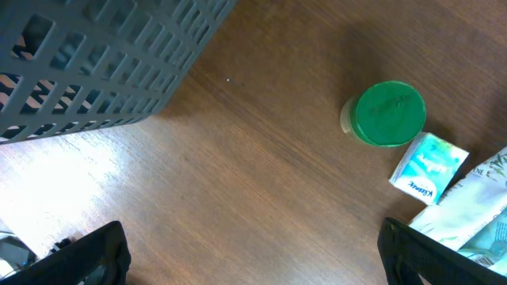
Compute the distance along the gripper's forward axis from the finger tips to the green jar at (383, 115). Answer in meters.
0.169 meters
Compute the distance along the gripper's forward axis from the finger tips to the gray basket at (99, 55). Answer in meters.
0.126 meters
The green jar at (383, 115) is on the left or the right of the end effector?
right
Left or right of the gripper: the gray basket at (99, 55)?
left
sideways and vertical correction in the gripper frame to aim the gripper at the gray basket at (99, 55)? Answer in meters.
left by 0.114 meters; up by 0.047 meters
